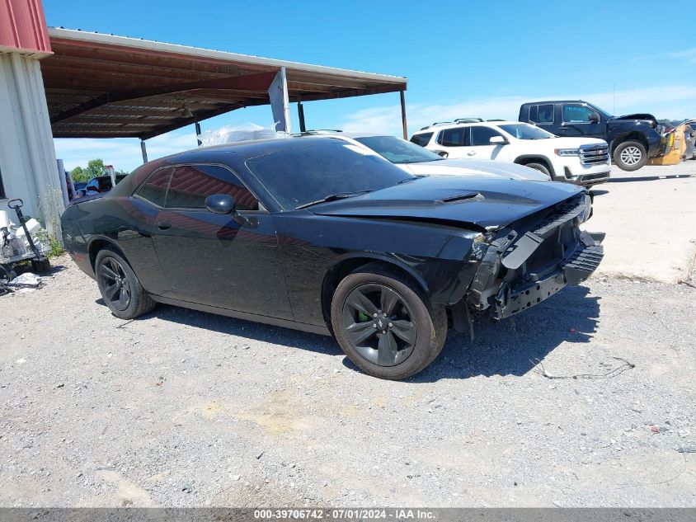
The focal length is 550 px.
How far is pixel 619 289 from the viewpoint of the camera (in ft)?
16.9

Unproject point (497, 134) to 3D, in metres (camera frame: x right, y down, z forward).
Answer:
(3.39, -2.86, 12.36)

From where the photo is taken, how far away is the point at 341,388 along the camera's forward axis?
11.9 feet

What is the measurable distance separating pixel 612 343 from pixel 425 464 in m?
2.00

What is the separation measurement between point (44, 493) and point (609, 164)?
41.0 feet

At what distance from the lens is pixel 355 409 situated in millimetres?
3350

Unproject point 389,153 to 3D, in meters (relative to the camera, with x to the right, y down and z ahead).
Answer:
(0.67, -1.72, 8.73)

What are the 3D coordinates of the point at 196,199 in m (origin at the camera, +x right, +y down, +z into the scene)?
(-1.26, -0.51, 4.55)

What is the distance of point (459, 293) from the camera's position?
3.15 metres

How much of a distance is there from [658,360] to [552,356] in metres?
0.66

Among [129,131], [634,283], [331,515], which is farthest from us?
[129,131]

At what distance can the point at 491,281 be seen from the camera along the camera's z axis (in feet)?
10.4

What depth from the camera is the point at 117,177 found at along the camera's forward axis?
21710mm

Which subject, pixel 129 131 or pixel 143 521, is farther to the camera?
pixel 129 131

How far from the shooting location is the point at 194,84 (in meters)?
14.6

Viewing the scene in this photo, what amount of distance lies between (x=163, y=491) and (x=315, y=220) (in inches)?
74.7

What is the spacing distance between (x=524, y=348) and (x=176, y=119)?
2171 centimetres

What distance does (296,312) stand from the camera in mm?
3959

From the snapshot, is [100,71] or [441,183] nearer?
[441,183]

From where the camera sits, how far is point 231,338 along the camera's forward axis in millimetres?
4759

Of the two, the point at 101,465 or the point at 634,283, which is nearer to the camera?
the point at 101,465

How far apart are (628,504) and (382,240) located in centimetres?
186

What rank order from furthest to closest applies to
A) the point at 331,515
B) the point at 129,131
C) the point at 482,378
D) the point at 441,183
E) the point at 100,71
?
the point at 129,131 → the point at 100,71 → the point at 441,183 → the point at 482,378 → the point at 331,515
